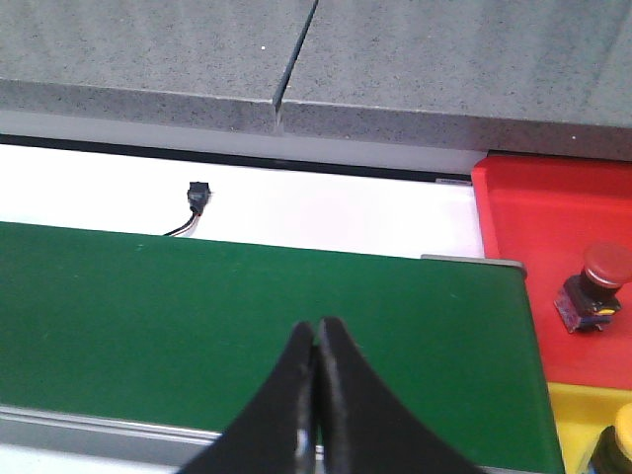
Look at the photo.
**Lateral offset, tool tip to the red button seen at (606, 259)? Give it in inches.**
8.5 in to the right

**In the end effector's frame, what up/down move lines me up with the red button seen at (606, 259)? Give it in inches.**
3.2 in down

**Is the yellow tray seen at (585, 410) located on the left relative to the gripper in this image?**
Nope

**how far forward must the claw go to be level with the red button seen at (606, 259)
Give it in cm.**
24.0 cm

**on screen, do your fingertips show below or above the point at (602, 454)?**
Above

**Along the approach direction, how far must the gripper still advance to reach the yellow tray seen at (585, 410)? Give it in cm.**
18.7 cm

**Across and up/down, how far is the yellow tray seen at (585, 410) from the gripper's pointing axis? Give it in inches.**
7.5 in to the right, 7.0 in down

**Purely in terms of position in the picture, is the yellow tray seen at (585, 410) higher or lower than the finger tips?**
Lower

